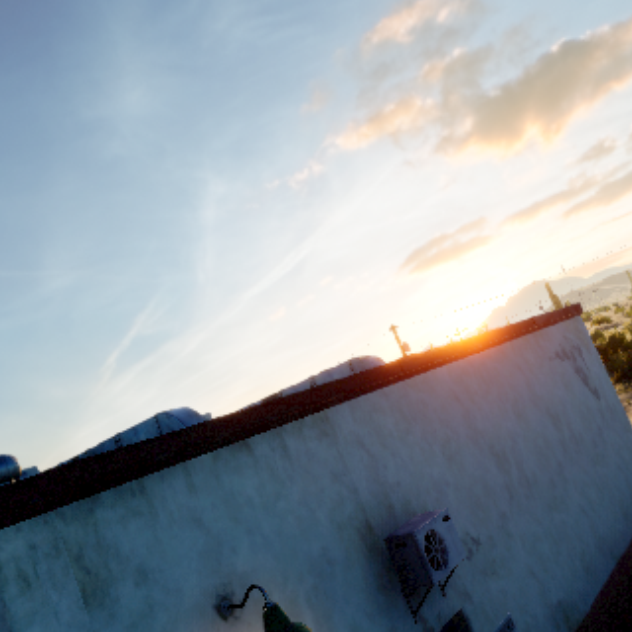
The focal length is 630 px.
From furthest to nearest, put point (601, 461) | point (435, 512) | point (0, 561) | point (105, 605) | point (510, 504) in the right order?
1. point (601, 461)
2. point (510, 504)
3. point (435, 512)
4. point (105, 605)
5. point (0, 561)

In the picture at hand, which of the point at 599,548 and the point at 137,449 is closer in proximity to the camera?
the point at 137,449

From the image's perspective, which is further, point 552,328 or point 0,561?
point 552,328

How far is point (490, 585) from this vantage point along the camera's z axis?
7780 millimetres

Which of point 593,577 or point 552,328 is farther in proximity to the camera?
point 552,328

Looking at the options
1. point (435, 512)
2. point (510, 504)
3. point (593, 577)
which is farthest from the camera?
point (593, 577)

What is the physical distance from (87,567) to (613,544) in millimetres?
9689

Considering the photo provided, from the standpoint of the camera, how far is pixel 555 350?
1265cm

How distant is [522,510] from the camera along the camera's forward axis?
9.13m

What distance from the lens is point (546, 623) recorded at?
27.5 ft

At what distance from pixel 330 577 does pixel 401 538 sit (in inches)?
37.6

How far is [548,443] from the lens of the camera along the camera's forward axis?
10.7 meters

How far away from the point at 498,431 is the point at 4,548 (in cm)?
740

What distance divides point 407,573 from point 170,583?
277 centimetres

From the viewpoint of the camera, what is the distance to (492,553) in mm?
8100

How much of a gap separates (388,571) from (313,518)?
1151 millimetres

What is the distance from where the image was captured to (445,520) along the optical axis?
6.85m

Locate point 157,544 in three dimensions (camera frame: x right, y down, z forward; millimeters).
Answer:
(-1223, 1762, 4620)

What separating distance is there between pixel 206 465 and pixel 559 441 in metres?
7.69

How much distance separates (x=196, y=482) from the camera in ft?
16.8

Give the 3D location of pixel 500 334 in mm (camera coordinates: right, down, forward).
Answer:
(2967, 377, 10785)

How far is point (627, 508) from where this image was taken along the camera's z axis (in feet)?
39.8

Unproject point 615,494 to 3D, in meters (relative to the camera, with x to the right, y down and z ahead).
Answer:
(5.35, 3.32, 11.95)
